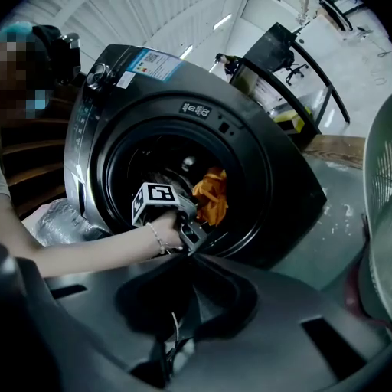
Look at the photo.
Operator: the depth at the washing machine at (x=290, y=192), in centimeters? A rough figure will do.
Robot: 25 centimeters
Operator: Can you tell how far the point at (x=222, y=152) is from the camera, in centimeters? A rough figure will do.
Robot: 23 centimeters
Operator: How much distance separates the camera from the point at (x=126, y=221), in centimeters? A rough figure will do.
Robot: 32 centimeters
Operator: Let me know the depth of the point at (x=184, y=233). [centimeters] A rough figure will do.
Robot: 22 centimeters
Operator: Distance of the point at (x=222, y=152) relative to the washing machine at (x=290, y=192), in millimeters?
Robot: 208 millimeters
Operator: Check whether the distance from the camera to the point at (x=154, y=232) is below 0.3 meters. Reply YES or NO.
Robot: YES
